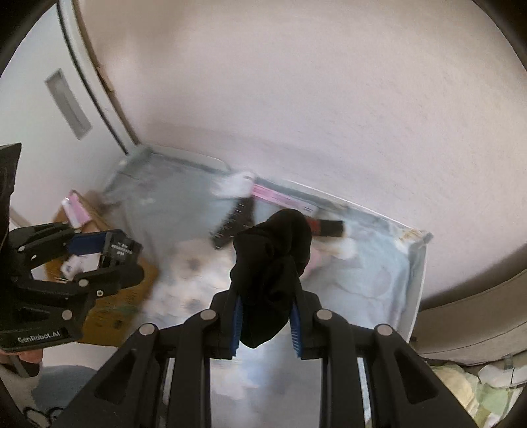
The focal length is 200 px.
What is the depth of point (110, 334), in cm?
21.6
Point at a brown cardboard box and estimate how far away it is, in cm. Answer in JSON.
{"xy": [107, 326], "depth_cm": 21.3}
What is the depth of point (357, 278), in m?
0.26
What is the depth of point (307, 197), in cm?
32.0
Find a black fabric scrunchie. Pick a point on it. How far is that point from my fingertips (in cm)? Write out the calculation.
Where the fingertips would meet: pixel (265, 278), depth ~ 12.9 cm
Black fabric scrunchie: pixel (271, 250), depth ~ 10.2 cm
Forward = object depth - fingertip depth = 10.2 - 12.9 = -2.7 cm
Right of the fingertips ~ 0.3 cm
Down from the fingertips ~ -2.3 cm
Straight-line distance = sqrt(forward**2 + right**2 + down**2) = sqrt((-2.7)**2 + 0.3**2 + (-2.3)**2) = 3.6 cm
